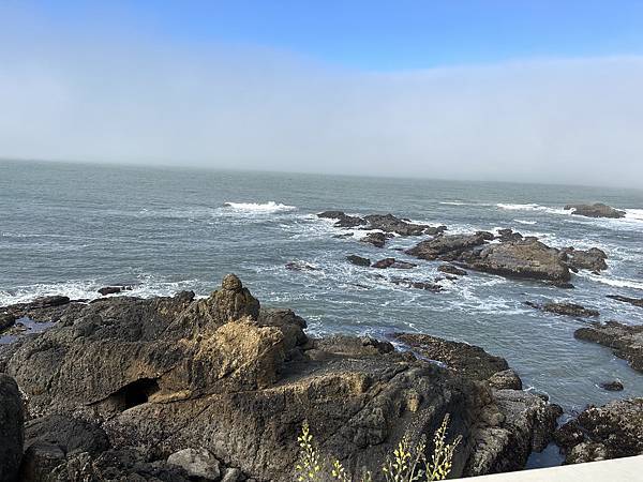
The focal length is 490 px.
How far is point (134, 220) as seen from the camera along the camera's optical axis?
71.6 metres

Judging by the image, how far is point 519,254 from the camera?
2076 inches

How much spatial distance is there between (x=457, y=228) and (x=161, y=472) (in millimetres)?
70034

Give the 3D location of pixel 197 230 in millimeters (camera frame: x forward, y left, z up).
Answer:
(66375, 16759, 1378)

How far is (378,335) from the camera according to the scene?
106ft

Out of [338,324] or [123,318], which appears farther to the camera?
[338,324]

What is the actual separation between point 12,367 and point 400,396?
52.7ft

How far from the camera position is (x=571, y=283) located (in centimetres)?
4844

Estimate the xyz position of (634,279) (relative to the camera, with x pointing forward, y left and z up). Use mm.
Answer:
(50750, -32451, -3938)

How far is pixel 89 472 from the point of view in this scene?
11984 millimetres

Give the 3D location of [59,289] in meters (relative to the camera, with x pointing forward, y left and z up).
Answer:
(37.53, 20.06, -3.73)

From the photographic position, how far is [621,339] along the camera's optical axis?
32875mm

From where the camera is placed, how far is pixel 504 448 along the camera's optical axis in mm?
17500

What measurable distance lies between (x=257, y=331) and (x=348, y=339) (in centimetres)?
969

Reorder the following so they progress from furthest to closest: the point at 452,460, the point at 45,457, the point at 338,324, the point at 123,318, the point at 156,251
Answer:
the point at 156,251
the point at 338,324
the point at 123,318
the point at 452,460
the point at 45,457

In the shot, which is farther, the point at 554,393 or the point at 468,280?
the point at 468,280

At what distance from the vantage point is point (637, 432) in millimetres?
20688

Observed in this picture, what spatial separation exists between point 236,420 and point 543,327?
26.8 m

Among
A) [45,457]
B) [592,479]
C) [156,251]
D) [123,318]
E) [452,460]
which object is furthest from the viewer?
[156,251]

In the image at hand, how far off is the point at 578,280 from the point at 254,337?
42423 millimetres

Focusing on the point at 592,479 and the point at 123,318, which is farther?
the point at 123,318

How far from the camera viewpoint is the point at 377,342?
28.1 meters

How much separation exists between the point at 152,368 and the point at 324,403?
22.3ft
